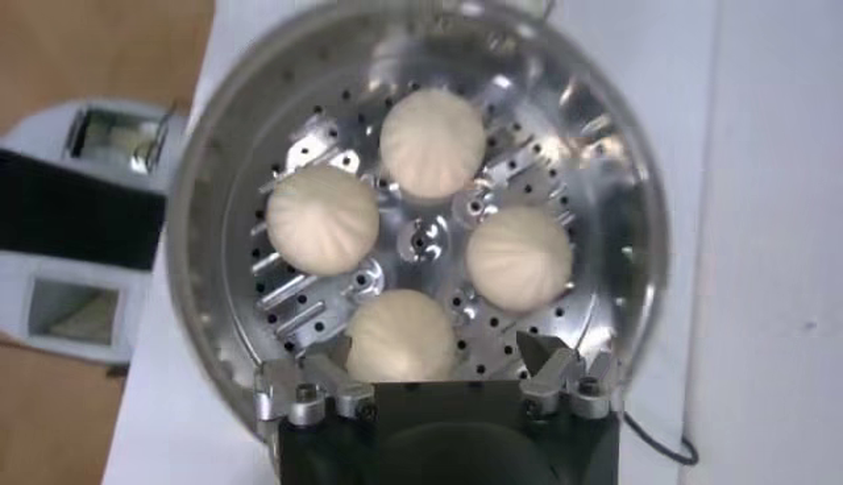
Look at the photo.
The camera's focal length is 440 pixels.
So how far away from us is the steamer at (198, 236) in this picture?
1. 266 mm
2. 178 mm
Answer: 1
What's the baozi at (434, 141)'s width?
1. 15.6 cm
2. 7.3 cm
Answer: 2
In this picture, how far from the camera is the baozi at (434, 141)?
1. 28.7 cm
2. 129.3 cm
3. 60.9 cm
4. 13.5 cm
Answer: 1
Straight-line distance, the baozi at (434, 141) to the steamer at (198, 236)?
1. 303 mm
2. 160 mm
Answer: 2
